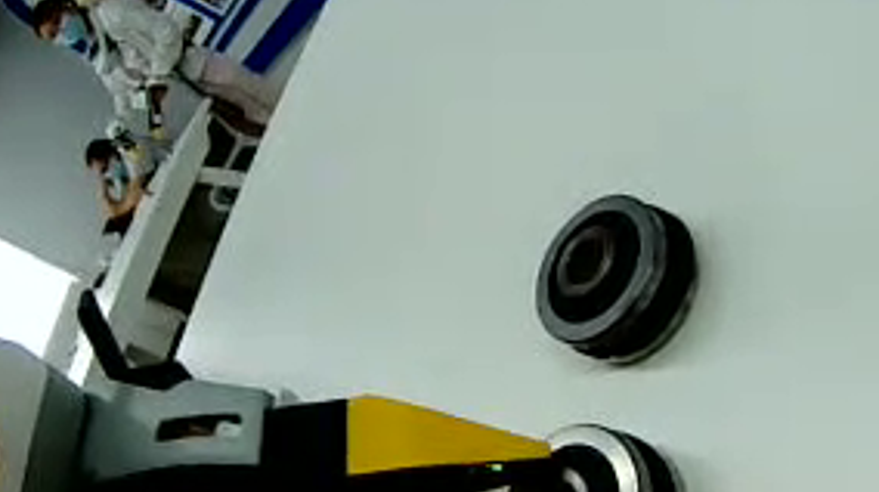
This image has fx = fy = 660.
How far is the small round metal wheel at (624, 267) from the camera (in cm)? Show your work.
Actual size ≈ 3.9 cm
Opposite edges: (582, 352), (654, 208)
Size in the image = √((654 − 582)² + (352 − 208)²) = 161 px
Depth = focal length × actual size ÷ size in the image = 660 × 3.9 ÷ 161 = 16.0 cm
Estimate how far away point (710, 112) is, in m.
0.176
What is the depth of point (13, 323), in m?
3.431
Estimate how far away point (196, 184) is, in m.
1.995
